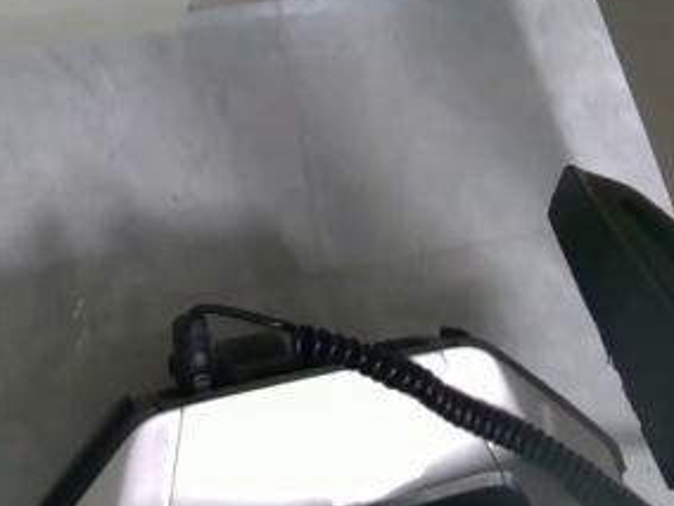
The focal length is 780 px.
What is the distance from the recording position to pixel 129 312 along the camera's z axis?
0.668 m

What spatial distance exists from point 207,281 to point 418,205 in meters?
0.221

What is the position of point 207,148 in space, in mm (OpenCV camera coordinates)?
(-119, -95, 694)

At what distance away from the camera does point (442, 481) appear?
1.676 feet

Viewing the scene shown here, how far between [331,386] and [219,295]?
0.806 ft

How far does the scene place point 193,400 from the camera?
18.05 inches

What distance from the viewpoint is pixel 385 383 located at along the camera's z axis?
48.9cm

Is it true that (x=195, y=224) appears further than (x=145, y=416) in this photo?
Yes

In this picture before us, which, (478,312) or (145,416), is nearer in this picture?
(145,416)

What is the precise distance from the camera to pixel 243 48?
2.327 feet

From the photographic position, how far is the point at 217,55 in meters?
0.700

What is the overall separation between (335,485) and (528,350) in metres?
0.376

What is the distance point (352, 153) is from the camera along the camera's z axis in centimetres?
74.8

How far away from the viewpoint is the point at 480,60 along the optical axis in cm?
80.1

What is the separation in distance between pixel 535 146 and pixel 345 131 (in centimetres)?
20.4

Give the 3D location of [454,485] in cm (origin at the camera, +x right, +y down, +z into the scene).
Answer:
(7.2, 14.8, 51.5)

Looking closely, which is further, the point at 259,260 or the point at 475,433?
the point at 259,260

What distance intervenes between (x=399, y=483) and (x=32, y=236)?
36.3 centimetres

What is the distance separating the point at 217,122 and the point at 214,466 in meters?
0.345

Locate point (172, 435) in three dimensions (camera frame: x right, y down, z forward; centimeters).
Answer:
(-9.8, 10.8, 45.0)

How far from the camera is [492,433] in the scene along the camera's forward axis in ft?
1.691
